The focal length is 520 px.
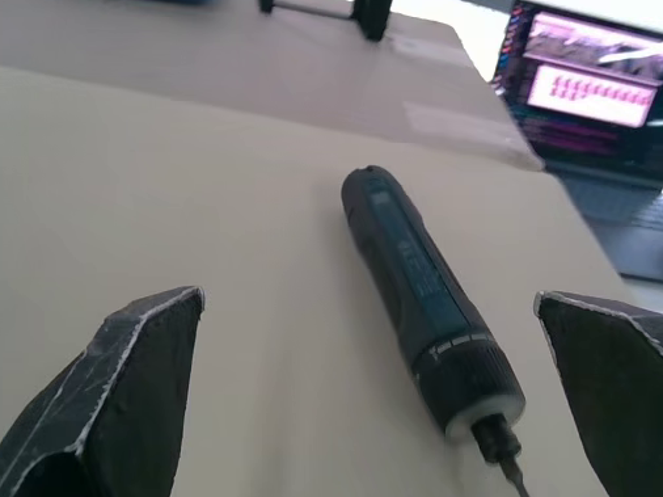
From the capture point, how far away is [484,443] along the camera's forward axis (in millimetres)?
192

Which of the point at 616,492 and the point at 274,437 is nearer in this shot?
the point at 616,492

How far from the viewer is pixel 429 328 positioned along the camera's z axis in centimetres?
21.4

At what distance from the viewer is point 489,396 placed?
191mm

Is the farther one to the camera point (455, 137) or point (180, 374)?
point (455, 137)

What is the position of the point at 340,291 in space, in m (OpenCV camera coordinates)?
(0.005, 0.021, 0.257)

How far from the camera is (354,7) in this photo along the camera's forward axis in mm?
582

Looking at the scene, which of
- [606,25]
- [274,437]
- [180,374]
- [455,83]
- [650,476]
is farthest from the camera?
[606,25]

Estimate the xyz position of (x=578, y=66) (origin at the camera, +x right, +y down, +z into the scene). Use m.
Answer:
(0.368, -0.270, 0.753)

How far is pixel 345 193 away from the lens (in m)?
0.298

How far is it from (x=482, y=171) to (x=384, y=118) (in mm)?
90

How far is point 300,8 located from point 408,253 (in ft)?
1.447

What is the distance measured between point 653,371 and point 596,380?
0.014m

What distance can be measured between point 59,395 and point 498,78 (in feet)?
2.622

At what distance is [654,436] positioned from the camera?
69 millimetres

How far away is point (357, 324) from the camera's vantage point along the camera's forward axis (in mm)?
243

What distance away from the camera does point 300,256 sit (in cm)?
27.0

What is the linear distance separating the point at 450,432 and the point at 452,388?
0.056ft

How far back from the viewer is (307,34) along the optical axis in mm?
526

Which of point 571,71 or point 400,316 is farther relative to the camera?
point 571,71

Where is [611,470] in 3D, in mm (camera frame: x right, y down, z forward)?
(43, 34, 79)

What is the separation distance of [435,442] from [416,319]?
5.0 centimetres

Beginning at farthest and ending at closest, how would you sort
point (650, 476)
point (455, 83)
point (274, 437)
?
point (455, 83), point (274, 437), point (650, 476)
